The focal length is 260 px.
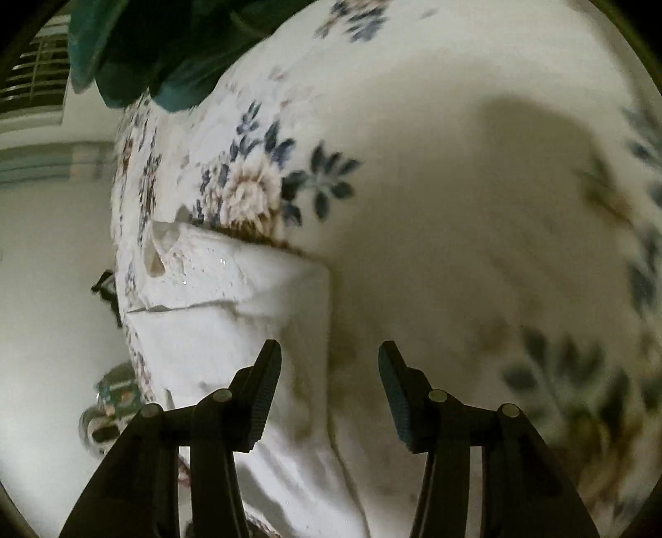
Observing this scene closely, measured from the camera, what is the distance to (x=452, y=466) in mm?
44

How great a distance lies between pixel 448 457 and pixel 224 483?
0.055 meters

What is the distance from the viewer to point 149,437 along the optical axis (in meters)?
0.049

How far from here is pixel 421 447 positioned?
2.37 inches

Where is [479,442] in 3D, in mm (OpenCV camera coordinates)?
(48, 52, 57)

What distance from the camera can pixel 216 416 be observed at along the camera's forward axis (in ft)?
0.201

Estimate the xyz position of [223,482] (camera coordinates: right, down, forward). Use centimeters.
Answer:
(-2.4, 4.6, 3.9)

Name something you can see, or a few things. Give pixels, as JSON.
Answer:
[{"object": "dark green fabric", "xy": [157, 54]}, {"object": "flowered cover", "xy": [455, 206]}]

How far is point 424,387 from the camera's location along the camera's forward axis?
0.258 feet

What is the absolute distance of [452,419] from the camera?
6.1cm

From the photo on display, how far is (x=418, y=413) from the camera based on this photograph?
6.7 cm

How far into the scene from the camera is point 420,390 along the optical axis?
7.8cm
